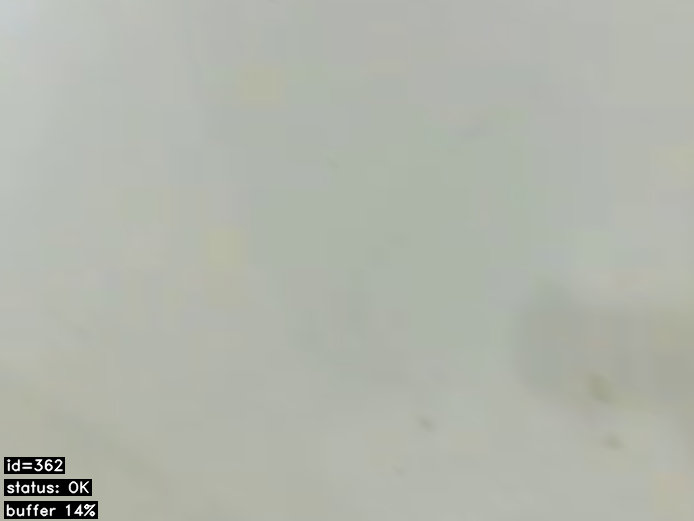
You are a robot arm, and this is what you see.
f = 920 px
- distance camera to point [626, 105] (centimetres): 37.1
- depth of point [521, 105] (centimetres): 39.0
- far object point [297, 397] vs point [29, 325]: point [29, 325]
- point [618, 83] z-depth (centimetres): 37.2
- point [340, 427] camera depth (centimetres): 42.0
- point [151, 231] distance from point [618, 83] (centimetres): 23.9
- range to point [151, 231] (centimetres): 46.7
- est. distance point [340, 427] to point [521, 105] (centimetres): 16.5
